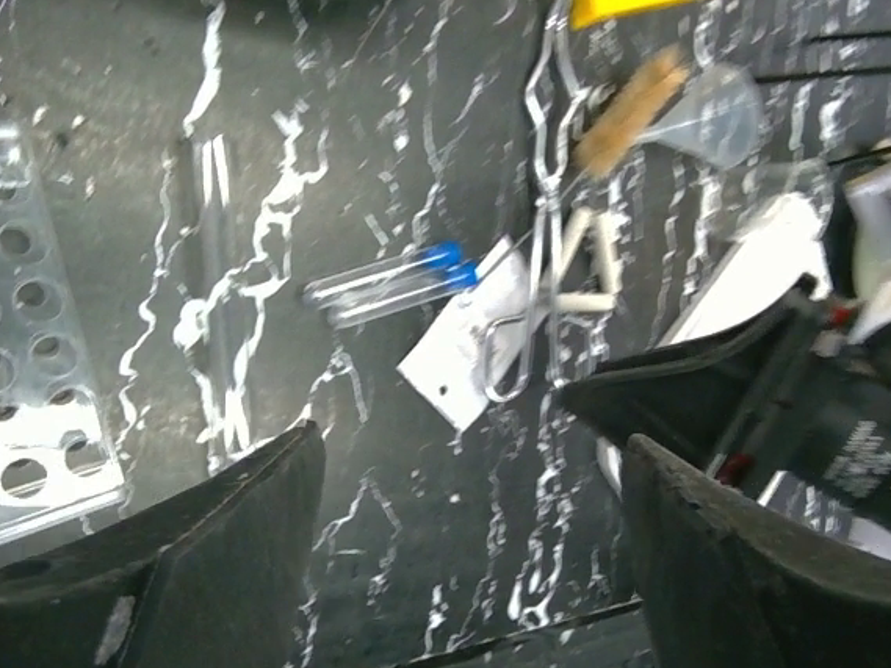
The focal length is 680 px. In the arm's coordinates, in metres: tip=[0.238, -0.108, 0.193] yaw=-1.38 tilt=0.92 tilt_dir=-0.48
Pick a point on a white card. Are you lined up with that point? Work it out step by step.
White card: at (440, 366)
Spot straight below the gripper: (200, 329)
Gap right in the picture ≈ 0.122 m
Gap up in the picture ≈ -0.034 m
Picture right, in the arm's axes = (cos(yaw), sin(yaw)) = (cos(-1.38), sin(-1.38)) = (0.190, -0.982)
Picture up, in the arm's axes = (-sin(yaw), cos(yaw)) = (0.982, 0.190)
Move = gap right × picture right + gap up × picture up = 0.122 × (0.190, -0.982) + (-0.034) × (0.982, 0.190) = (-0.010, -0.126) m
Goal = tip + move = (0.238, -0.108) + (-0.010, -0.126) = (0.228, -0.234) m
Length of the move = √((-0.010)² + (-0.126)²) = 0.126 m
Lined up (within 0.02 m)? 0.126 ≥ 0.02, so no
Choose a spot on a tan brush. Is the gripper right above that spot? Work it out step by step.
Tan brush: at (661, 74)
Spot straight below the gripper: (200, 329)
Gap right in the picture ≈ 0.267 m
Gap up in the picture ≈ 0.129 m
Picture right, in the arm's axes = (cos(yaw), sin(yaw)) = (cos(-1.38), sin(-1.38)) = (0.190, -0.982)
Picture up, in the arm's axes = (-sin(yaw), cos(yaw)) = (0.982, 0.190)
Move = gap right × picture right + gap up × picture up = 0.267 × (0.190, -0.982) + 0.129 × (0.982, 0.190) = (0.177, -0.238) m
Goal = tip + move = (0.238, -0.108) + (0.177, -0.238) = (0.415, -0.346) m
Length of the move = √(0.177² + (-0.238)²) = 0.297 m
Lined up (within 0.02 m)? 0.297 ≥ 0.02, so no
